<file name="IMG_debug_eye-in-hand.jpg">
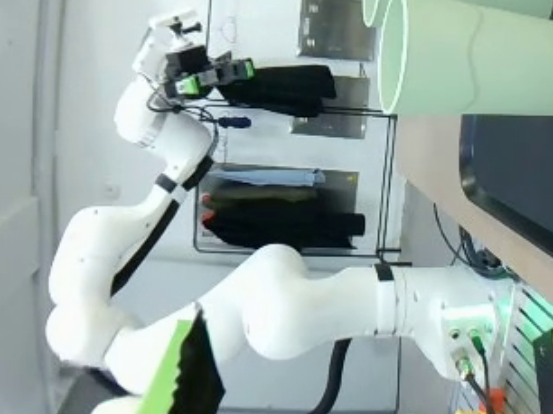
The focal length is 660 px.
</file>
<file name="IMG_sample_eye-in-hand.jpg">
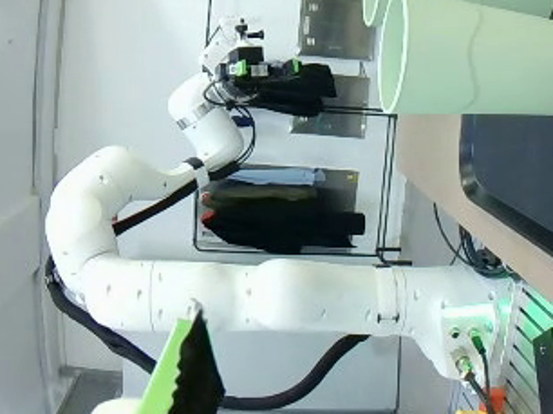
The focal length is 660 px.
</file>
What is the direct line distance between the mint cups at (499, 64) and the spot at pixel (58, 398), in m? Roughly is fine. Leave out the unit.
4.7
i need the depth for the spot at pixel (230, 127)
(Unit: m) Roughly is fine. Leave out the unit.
1.3
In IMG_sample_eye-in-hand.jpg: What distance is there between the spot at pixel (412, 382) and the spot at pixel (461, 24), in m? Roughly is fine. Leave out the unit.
4.1
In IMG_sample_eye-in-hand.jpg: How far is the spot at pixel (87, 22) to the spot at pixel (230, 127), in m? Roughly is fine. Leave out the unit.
3.4
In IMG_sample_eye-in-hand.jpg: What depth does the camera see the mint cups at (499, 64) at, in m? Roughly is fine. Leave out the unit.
0.4
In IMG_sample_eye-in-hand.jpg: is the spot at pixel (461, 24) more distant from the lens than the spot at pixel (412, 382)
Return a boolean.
False
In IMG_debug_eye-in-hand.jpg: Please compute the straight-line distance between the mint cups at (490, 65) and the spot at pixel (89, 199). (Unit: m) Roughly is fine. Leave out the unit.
4.2
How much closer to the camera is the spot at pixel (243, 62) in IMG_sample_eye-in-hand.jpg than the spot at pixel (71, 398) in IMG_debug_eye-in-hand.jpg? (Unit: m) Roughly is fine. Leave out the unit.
3.3
